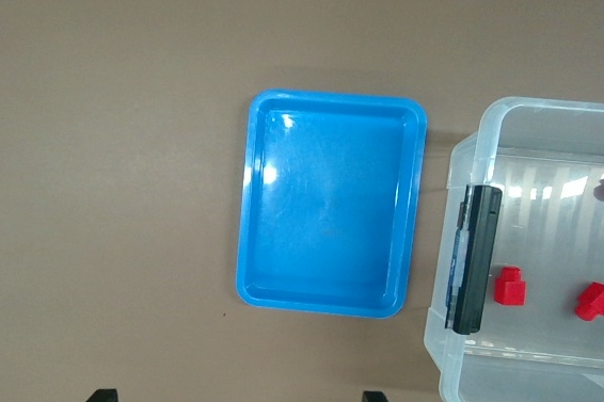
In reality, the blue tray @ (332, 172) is 26.5 centimetres wide.
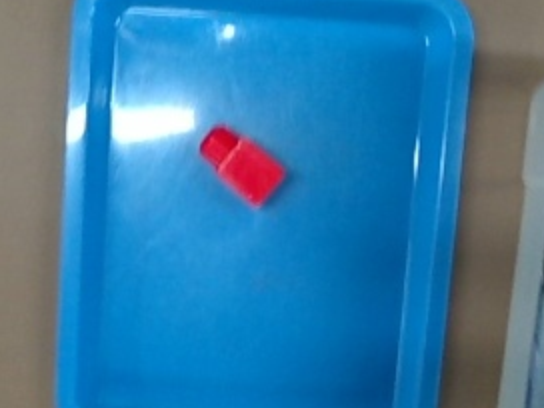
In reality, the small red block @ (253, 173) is 3.2 centimetres wide.
